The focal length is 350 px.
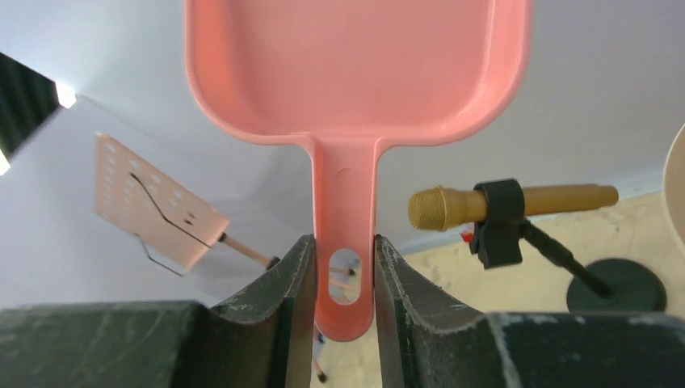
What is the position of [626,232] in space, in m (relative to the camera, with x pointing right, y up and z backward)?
(0.384, -0.046, -0.480)

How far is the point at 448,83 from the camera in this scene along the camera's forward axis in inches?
6.10

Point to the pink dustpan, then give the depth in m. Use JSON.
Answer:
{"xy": [356, 73], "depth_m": 0.160}

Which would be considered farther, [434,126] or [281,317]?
[434,126]

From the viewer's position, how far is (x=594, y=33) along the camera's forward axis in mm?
384

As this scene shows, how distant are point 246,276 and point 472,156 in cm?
72.8

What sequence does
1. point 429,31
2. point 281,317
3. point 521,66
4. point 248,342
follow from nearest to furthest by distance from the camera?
point 248,342 < point 281,317 < point 521,66 < point 429,31

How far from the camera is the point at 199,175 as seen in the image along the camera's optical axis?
1009 mm

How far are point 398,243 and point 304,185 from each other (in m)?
0.30

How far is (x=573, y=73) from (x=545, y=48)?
49 millimetres

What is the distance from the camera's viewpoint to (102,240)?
2.844 ft

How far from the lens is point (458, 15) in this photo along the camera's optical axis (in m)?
0.15

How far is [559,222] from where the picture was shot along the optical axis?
58.0 centimetres

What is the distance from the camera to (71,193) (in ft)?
2.82

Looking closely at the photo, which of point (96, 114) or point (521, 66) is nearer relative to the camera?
point (521, 66)

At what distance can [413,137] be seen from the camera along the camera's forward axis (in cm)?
13.7

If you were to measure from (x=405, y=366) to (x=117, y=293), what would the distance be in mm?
1003

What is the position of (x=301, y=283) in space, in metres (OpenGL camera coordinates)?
(-0.013, -0.023, -0.094)
